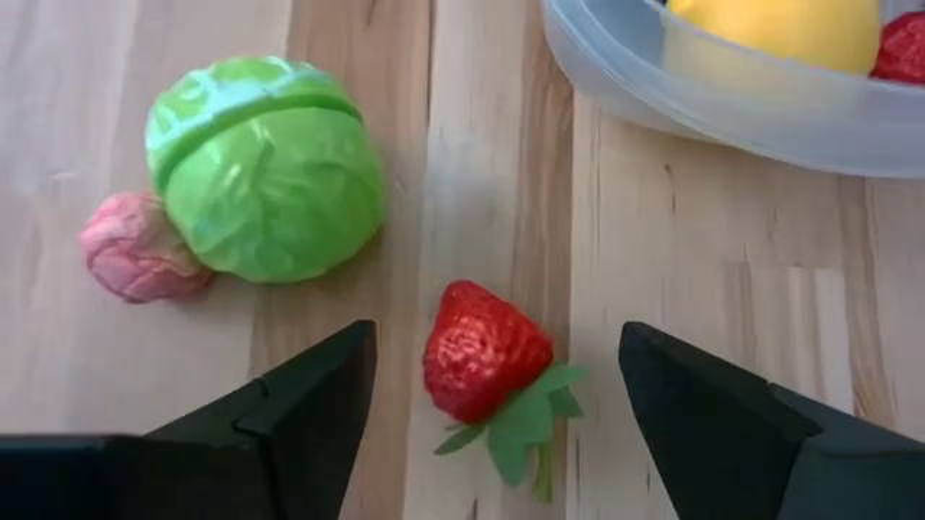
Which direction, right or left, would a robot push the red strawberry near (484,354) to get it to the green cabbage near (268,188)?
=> Left.
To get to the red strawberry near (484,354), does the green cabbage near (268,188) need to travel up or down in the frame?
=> Down.
